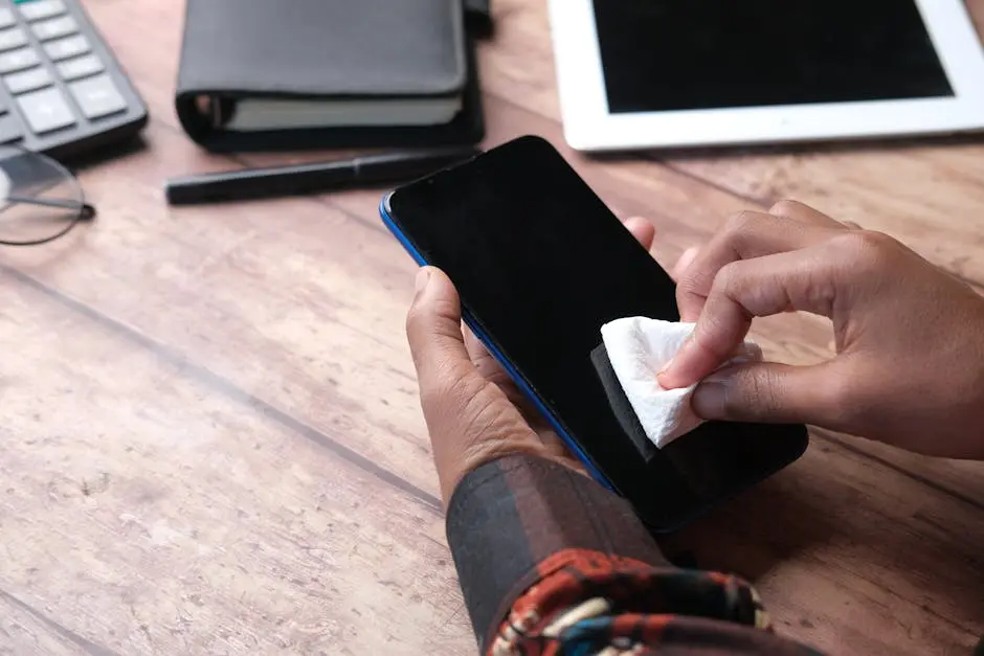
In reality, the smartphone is 6.6 centimetres wide.
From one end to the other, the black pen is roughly 12.7 centimetres.
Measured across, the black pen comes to 1.0 centimetres.
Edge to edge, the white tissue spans 4.7 centimetres.
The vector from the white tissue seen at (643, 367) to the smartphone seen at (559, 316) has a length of 3.8 centimetres.
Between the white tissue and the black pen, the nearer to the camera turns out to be the white tissue.
